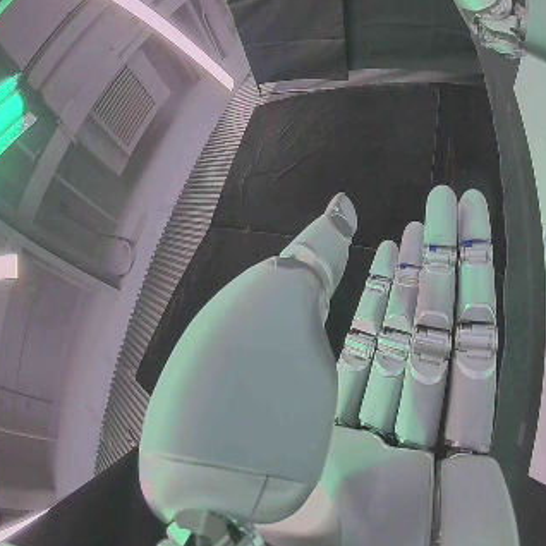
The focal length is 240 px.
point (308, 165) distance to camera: 40.2 in.
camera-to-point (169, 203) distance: 69.9 in.
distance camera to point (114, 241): 68.5 in.
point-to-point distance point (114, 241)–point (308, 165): 65.3 in.
